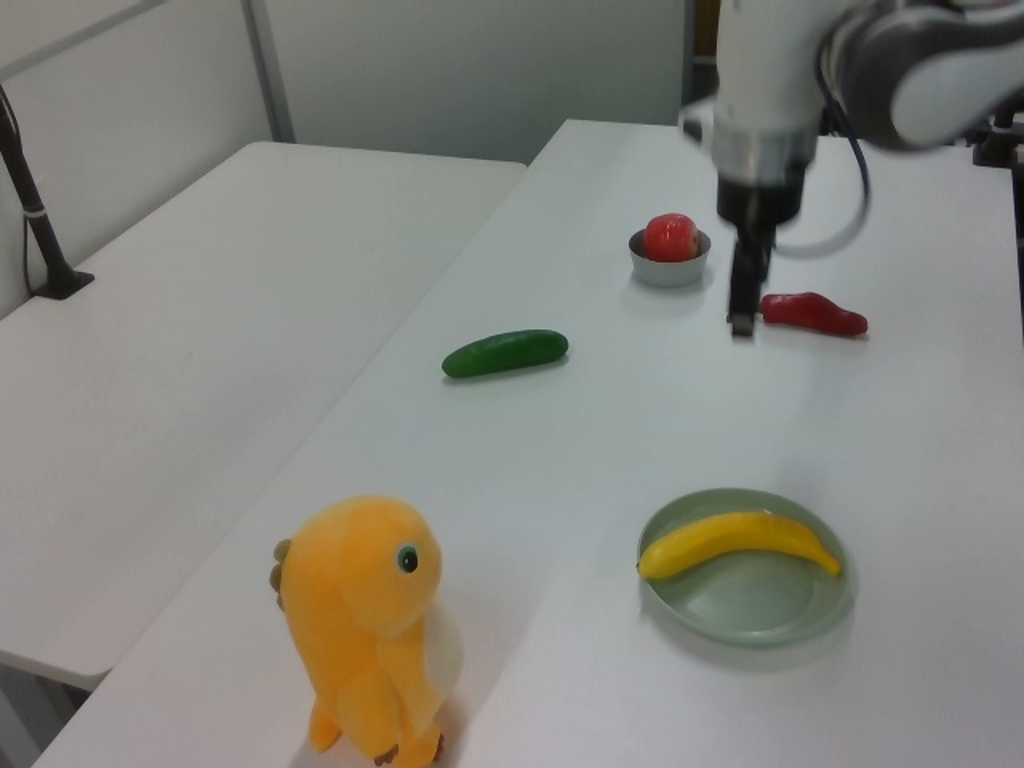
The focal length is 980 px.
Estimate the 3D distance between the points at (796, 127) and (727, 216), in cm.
10.6
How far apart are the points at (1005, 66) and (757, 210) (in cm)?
22.5
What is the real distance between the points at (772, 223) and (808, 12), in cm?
18.7
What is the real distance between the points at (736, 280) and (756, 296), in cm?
2.3
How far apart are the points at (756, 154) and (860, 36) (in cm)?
12.4
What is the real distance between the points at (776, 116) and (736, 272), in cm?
14.1
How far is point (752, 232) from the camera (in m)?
0.865
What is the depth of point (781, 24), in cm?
73.4
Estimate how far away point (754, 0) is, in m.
0.731
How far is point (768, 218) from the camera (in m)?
0.854
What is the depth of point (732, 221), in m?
0.870
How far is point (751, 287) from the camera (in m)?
0.864
